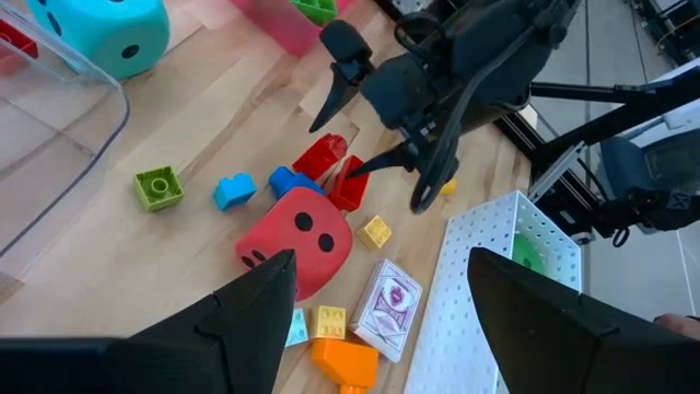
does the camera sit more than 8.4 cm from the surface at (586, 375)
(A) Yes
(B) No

(B)

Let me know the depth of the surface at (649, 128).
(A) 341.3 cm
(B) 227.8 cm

(B)

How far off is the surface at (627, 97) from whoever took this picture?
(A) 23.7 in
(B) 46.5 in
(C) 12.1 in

(A)

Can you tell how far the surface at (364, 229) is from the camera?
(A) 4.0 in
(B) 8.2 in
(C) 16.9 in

(C)

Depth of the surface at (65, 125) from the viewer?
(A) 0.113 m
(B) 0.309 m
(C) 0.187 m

(B)

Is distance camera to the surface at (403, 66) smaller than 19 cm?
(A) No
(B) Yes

(A)

